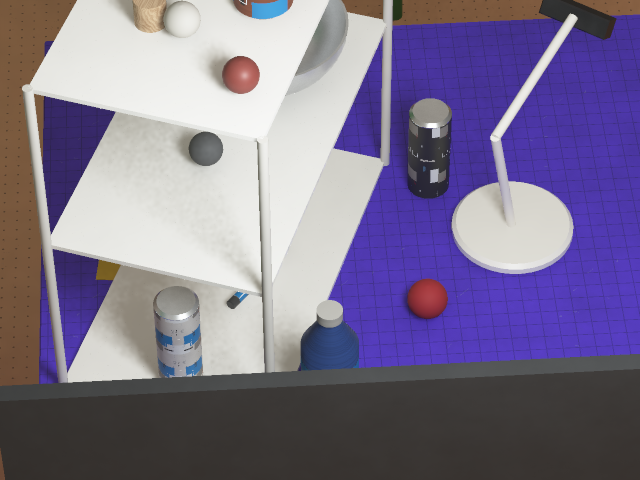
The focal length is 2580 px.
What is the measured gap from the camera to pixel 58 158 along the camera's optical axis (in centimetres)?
332.7

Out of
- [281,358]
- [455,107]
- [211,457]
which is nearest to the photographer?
[211,457]

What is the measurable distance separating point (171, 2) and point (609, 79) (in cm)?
82.8

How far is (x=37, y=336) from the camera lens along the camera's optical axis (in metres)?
4.00

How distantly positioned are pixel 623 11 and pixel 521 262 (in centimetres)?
143.3

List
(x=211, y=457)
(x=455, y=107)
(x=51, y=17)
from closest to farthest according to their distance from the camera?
1. (x=211, y=457)
2. (x=455, y=107)
3. (x=51, y=17)

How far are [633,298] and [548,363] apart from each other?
1.874ft

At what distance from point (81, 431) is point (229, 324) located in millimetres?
526

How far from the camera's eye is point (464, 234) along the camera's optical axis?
126.23 inches

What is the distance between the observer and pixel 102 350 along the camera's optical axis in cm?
309.5

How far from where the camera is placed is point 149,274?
3178 mm

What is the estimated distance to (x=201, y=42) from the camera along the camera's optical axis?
275.8 centimetres

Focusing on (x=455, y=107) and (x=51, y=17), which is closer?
(x=455, y=107)

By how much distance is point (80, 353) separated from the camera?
3092 millimetres

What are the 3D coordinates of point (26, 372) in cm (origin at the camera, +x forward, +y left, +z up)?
(395.5, 45.1, -20.3)

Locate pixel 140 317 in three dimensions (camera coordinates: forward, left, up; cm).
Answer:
(313.0, 21.8, -9.4)

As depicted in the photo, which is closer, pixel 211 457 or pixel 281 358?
pixel 211 457

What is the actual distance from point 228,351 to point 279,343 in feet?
0.20

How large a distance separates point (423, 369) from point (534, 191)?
0.70 metres

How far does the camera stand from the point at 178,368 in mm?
3017

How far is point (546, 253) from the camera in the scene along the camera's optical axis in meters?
3.18

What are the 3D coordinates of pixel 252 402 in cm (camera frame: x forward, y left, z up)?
(260.4, 6.8, -16.4)

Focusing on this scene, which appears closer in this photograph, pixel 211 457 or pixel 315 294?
pixel 211 457
